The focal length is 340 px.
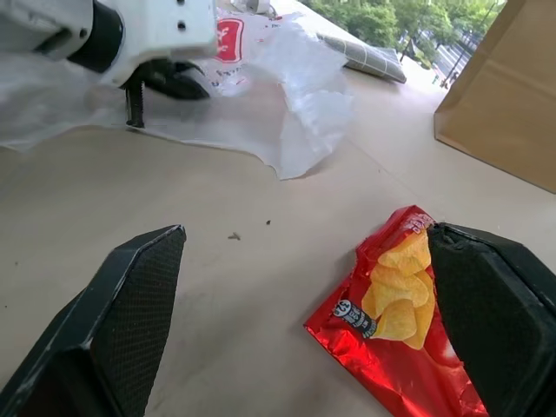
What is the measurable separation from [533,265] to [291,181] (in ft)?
0.630

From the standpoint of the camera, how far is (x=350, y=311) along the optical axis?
16.8 centimetres

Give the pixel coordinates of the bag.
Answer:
(295,104)

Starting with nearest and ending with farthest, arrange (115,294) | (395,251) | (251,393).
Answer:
(115,294) → (251,393) → (395,251)

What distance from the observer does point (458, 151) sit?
406 mm

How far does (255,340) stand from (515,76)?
384 mm

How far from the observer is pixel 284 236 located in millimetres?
209

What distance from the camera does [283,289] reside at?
17.9 cm

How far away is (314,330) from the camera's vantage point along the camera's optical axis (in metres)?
0.160

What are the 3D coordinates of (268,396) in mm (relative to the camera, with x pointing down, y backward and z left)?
(76, -138, 2)

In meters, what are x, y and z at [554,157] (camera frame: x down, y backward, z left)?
(-0.057, -0.378, -0.314)

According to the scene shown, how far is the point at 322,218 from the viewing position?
0.232m

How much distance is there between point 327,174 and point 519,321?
0.707 ft

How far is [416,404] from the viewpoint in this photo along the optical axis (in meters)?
0.145

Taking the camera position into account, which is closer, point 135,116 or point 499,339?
point 499,339

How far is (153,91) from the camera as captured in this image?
0.919 ft

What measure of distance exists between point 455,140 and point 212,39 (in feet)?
1.054

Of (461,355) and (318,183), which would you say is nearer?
(461,355)
